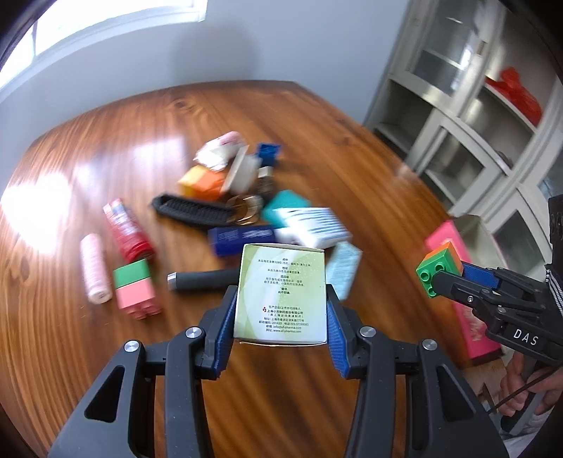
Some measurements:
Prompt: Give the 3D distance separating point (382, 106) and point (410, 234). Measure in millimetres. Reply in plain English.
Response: About 1134mm, straight-line.

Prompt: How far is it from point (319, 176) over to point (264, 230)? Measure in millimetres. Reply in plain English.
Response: approx 160mm

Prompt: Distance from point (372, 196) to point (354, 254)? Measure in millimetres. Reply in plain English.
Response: Approximately 155mm.

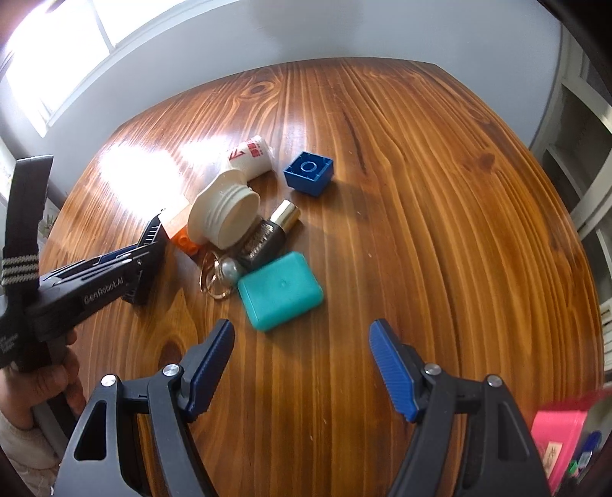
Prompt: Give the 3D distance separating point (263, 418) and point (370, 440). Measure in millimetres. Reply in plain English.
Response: About 71mm, straight-line.

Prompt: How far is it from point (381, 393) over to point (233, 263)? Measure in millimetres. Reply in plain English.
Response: approx 132mm

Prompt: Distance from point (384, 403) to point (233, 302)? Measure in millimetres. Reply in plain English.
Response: Approximately 127mm.

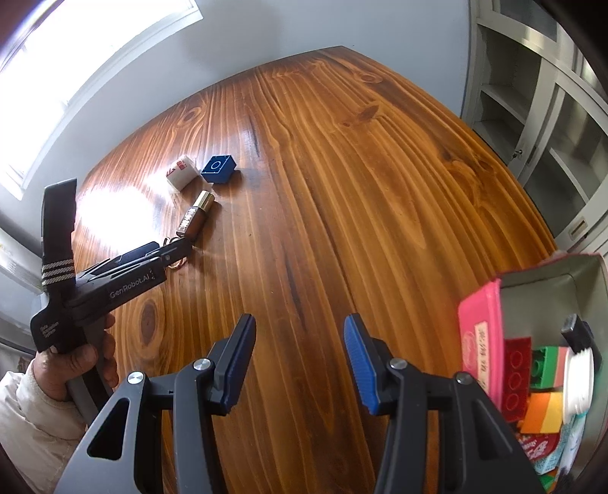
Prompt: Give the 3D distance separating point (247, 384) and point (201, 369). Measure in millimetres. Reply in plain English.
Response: About 112mm, straight-line.

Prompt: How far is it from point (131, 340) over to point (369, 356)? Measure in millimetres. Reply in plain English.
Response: approx 264mm

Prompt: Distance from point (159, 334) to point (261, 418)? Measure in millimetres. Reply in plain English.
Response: Approximately 135mm.

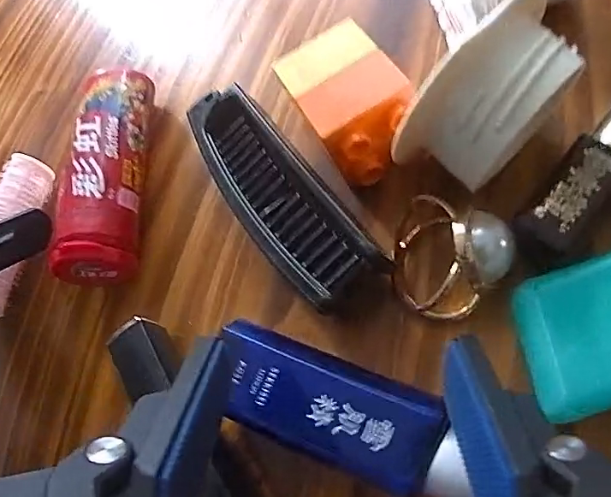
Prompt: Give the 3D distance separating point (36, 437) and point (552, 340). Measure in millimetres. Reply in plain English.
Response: About 190mm, straight-line.

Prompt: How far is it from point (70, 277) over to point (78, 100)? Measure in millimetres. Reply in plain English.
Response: approx 119mm

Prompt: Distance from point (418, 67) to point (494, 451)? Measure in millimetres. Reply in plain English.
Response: Approximately 149mm.

